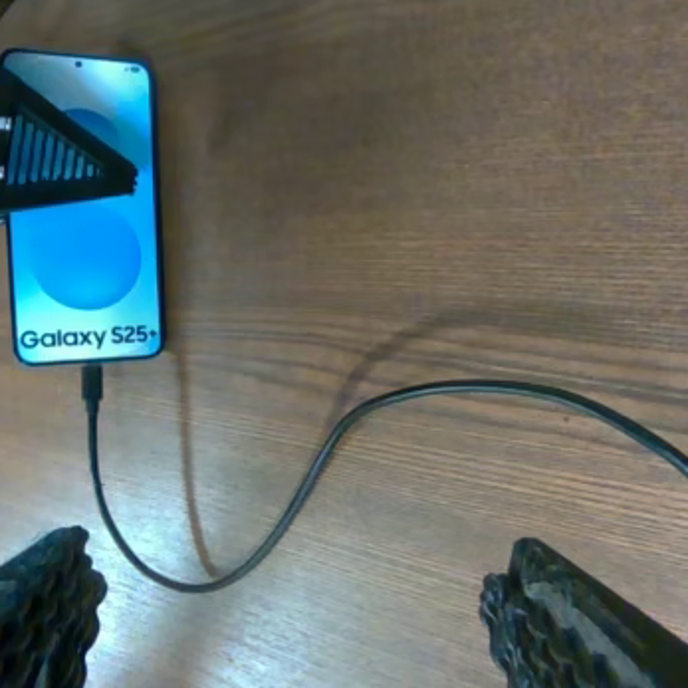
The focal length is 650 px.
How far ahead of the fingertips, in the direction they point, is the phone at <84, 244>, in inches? ~9.8 in
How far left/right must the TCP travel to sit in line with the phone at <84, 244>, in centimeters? left 11.5 cm
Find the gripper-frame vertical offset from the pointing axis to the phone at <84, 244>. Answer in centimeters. down 2.8 cm
